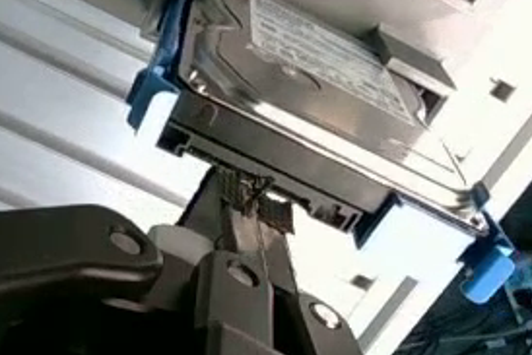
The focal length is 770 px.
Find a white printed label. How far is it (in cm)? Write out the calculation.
Position in the image: (286, 37)
Edge pixels: (251, 19), (399, 91)
Span in pixels = √((399 − 251)² + (91 − 19)²) = 165 px
True span ≈ 6.1 cm
Distance = focal length × true span ÷ span in pixels = 770 × 6.1 ÷ 165 = 28.5 cm
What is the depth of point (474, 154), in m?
0.37
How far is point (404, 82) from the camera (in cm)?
30.2
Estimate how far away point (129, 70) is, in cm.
35.5
